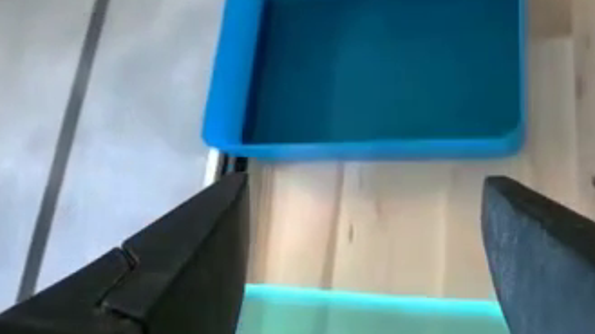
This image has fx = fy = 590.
What is the Euclidean distance between the spot at (212,35) and the spot at (313,231)?
A) 1510 millimeters B) 2359 millimeters
A
Please identify which of the spot at (299,163) and the spot at (85,47) is nearest the camera.
A) the spot at (85,47) B) the spot at (299,163)
B
How far away from the viewer does the spot at (246,241) sit?
A) 105 millimeters B) 204 millimeters
A
I'm checking: the spot at (75,244) further than 2400 millimeters from the camera?
A) Yes B) No
B
Quick one: the spot at (208,257) or the spot at (212,35), which is farther out from the camera?
A) the spot at (208,257) B) the spot at (212,35)
B
